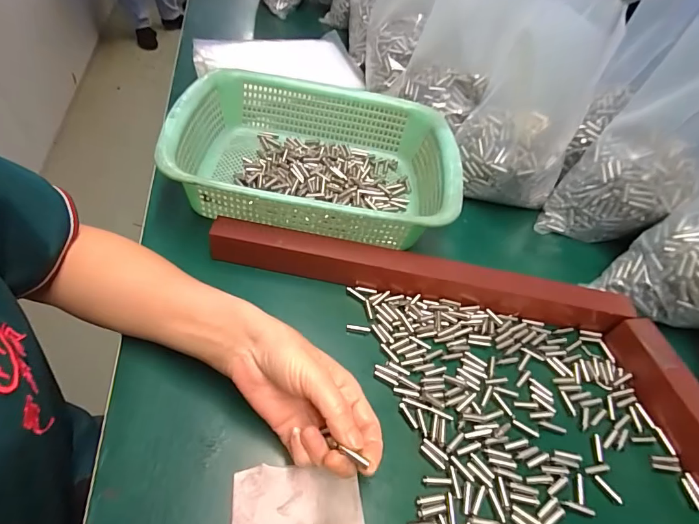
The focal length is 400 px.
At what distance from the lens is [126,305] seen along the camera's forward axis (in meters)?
0.297

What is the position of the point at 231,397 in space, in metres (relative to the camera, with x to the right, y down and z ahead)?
(-0.094, 0.106, 0.310)

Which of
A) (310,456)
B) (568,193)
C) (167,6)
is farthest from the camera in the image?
(167,6)

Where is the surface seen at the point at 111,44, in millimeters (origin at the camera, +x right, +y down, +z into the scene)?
(-1244, -1133, 2012)

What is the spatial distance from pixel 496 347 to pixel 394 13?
0.531 metres

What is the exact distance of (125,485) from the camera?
10.25 inches

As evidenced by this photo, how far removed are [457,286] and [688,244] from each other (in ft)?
0.679

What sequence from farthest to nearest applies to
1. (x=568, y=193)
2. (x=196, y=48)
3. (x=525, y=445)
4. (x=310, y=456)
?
1. (x=196, y=48)
2. (x=568, y=193)
3. (x=525, y=445)
4. (x=310, y=456)

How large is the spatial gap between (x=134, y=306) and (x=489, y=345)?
12.09 inches

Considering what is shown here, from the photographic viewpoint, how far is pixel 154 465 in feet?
0.888

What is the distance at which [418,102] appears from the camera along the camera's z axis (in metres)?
0.518

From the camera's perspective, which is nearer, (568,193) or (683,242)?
(683,242)

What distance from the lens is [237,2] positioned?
2.676 feet

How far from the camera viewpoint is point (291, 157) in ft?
1.588

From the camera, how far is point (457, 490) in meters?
0.294

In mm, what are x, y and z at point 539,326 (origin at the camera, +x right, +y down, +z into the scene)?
(182, 63, 403)

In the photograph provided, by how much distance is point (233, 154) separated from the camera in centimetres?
48.6

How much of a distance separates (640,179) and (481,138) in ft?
0.536

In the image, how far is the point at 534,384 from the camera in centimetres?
36.0

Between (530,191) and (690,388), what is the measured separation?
0.243m

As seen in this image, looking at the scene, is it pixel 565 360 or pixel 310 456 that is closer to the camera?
pixel 310 456

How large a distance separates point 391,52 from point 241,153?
0.950ft
